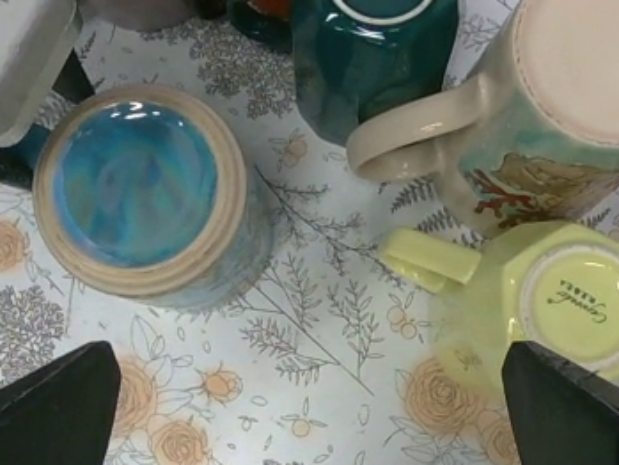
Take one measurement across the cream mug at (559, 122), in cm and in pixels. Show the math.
Actual span ≈ 7.2 cm
Edge pixels: (494, 43), (612, 186)
Span in pixels = √((612 - 494)² + (186 - 43)²) = 185 px
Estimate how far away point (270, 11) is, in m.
0.367
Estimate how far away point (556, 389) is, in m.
0.119
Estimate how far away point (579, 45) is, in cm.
24.0
